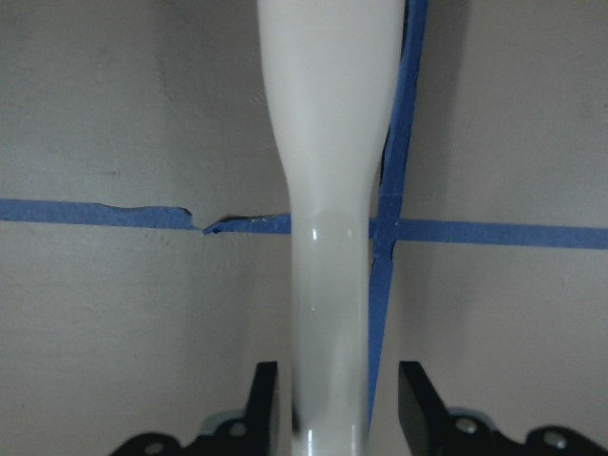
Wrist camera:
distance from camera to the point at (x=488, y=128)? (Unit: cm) 17.4 centimetres
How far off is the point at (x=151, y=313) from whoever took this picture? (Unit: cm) 20.6 centimetres
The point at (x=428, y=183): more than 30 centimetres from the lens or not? Nope
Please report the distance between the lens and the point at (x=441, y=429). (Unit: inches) 4.5 inches
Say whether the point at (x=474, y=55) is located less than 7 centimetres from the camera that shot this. Nope
